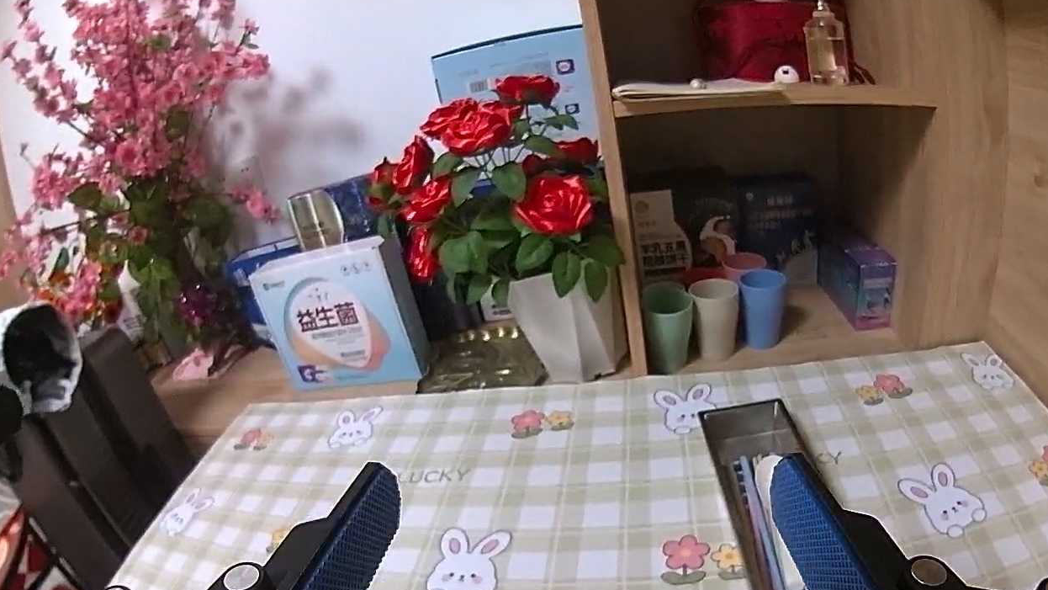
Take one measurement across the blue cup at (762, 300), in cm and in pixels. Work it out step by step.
Real size ≈ 11.8 cm
Edges: (762, 269), (762, 348)
Apparent size = 348 - 269 = 79 px
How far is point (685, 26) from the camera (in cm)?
74.9
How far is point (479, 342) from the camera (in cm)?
91.6
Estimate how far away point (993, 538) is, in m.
0.35
